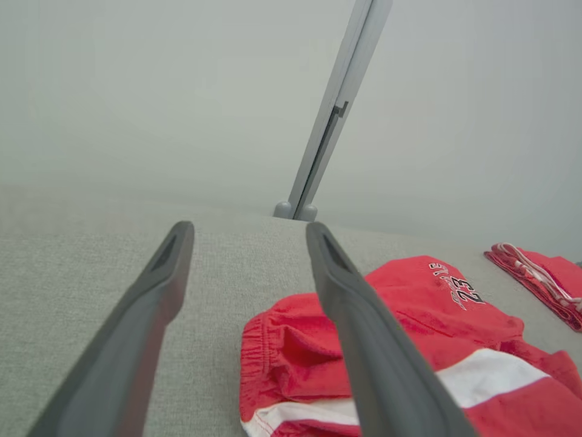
From where the picture was taken, the point at (30, 302) is about 0.213 metres away.
From where the picture was taken, the point at (373, 394) is about 0.061 metres away.
From where the picture was taken, the point at (142, 257) is about 0.289 metres away.
From where the picture was taken, the point at (229, 258) is about 0.329 metres away.
From where the picture was taken, the point at (90, 67) is about 0.497 metres away.
From where the picture was taken, the point at (573, 187) is about 0.874 metres away.
From the viewpoint of this photo, the point at (328, 329) is 0.228 metres away.
